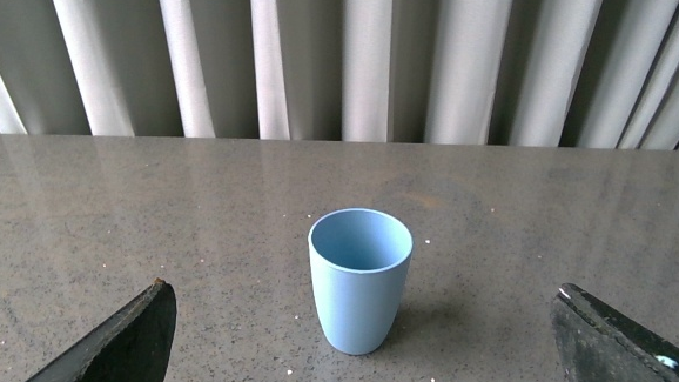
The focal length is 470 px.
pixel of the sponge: No sponge in this image.
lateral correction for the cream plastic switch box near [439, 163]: No cream plastic switch box in view.
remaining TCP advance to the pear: Can't see any pear.
blue cup pixel: [358, 279]
